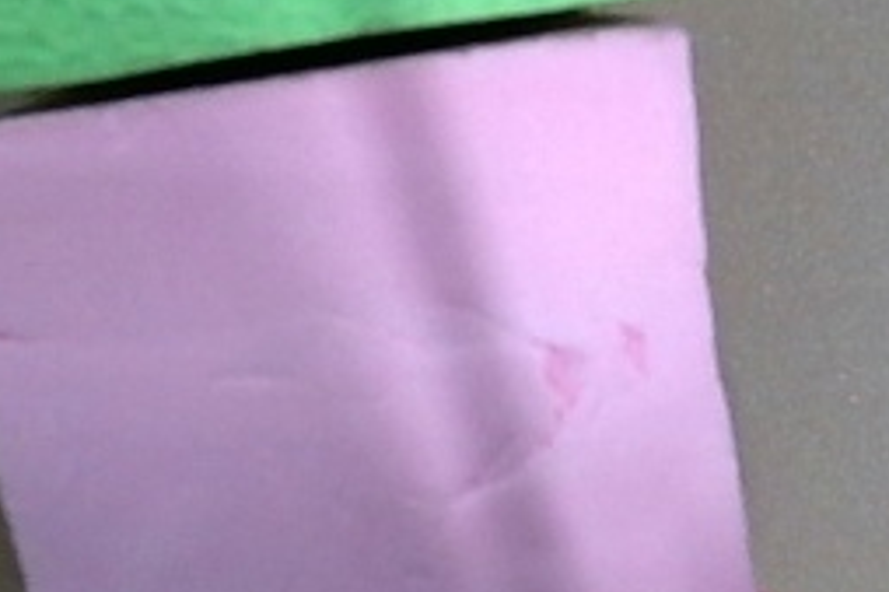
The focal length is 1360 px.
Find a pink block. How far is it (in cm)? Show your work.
Pixel: (341, 355)
Opposite edges: (5, 503), (720, 387)
Size in pixels = sqrt((720 - 5)^2 + (503 - 387)^2) = 724 px
Actual size ≈ 5.9 cm
Depth = focal length * actual size / size in pixels = 1360 * 5.9 / 724 = 11.1 cm
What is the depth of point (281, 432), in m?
0.109
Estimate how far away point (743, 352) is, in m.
0.172
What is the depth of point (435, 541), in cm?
11.2
